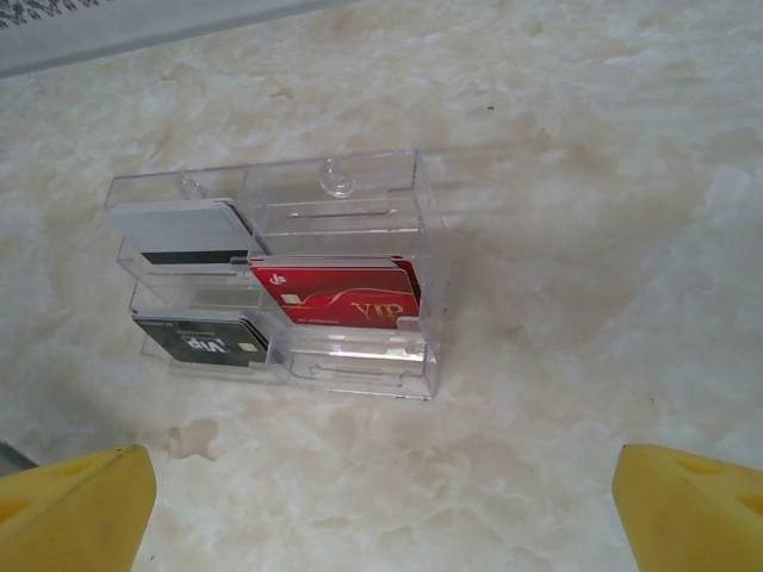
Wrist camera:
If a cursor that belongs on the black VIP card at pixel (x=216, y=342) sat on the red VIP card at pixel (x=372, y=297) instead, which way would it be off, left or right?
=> right
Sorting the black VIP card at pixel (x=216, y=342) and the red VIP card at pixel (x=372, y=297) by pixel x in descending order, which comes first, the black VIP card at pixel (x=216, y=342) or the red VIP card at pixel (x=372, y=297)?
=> the red VIP card
